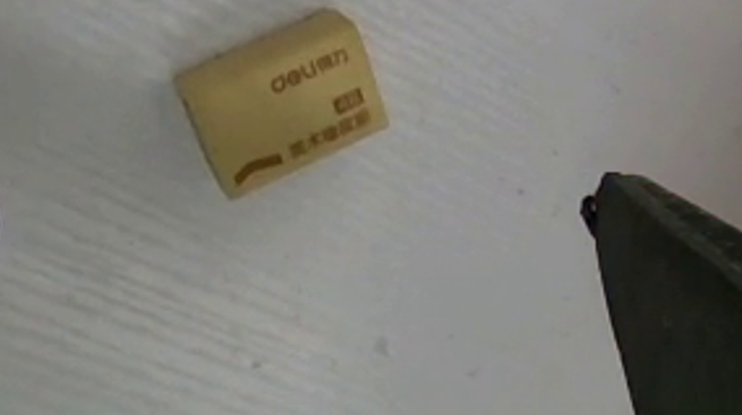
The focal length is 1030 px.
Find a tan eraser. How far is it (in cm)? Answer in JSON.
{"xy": [286, 100], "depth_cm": 17.8}
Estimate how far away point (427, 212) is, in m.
0.21
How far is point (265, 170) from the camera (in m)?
0.18
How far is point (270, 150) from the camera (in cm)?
17.9
